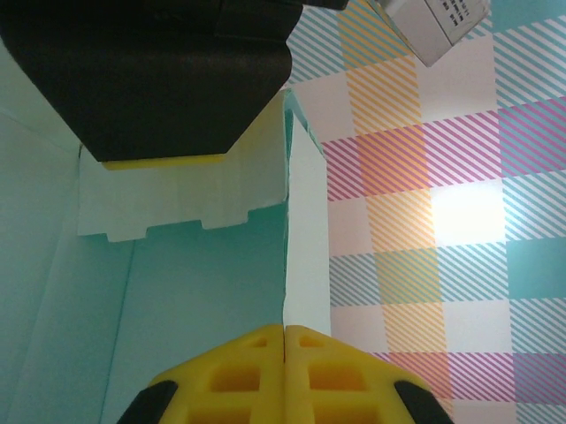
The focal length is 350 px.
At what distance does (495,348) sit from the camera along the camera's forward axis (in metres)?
0.51

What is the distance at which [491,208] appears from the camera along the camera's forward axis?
1.512 feet

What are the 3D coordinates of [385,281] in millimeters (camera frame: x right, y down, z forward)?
(162, 104, 530)

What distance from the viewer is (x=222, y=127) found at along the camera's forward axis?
0.312 ft

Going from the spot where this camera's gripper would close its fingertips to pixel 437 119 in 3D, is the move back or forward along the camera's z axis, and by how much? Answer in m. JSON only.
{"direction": "forward", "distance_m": 0.357}

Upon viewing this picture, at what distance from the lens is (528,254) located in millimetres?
463

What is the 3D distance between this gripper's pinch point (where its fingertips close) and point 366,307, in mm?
492

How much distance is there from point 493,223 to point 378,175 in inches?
6.52

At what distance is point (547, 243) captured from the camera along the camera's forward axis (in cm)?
45.3

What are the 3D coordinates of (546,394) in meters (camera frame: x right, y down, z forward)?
(0.393, 0.267, 0.507)

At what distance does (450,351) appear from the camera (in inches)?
20.92

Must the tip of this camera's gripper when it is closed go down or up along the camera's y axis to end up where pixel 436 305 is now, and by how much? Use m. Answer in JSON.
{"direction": "down", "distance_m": 0.103}

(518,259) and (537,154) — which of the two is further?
(518,259)

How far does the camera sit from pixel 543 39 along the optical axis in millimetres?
397

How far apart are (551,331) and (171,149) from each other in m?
0.59

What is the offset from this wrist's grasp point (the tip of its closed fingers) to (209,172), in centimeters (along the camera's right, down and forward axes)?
(-2.7, -5.0, 3.3)

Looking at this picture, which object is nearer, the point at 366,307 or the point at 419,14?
the point at 419,14

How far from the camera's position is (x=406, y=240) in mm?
504

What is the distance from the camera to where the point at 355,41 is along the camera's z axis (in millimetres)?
451

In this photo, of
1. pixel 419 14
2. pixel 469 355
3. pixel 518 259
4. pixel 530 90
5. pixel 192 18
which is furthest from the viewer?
pixel 469 355

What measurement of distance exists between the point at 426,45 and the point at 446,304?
1.587 ft

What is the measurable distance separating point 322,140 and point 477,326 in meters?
0.36

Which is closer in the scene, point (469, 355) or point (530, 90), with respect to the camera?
point (530, 90)

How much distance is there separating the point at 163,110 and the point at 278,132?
4.1cm

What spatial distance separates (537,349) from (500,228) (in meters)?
0.19

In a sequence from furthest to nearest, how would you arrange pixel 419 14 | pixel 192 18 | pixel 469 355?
pixel 469 355 > pixel 419 14 > pixel 192 18

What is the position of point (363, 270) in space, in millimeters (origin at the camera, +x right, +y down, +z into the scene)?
(131, 88, 534)
